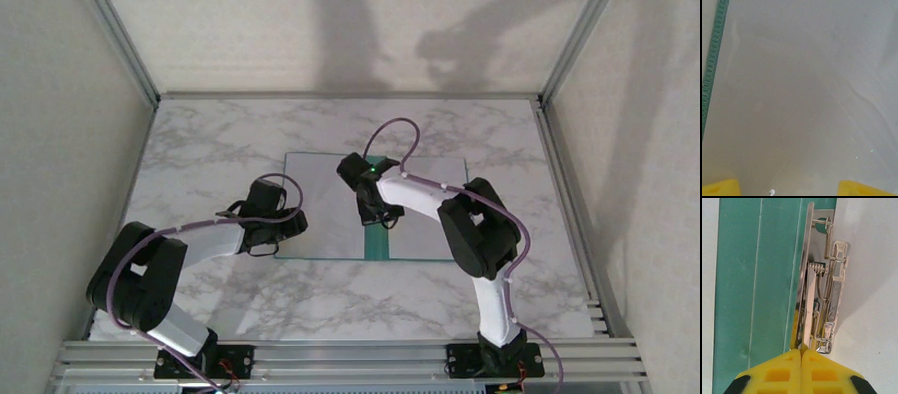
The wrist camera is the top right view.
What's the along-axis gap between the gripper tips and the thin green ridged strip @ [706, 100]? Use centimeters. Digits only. 1.1
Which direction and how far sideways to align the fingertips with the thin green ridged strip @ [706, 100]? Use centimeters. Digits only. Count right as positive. -3.5
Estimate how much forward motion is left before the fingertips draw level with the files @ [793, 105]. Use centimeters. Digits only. 2.6
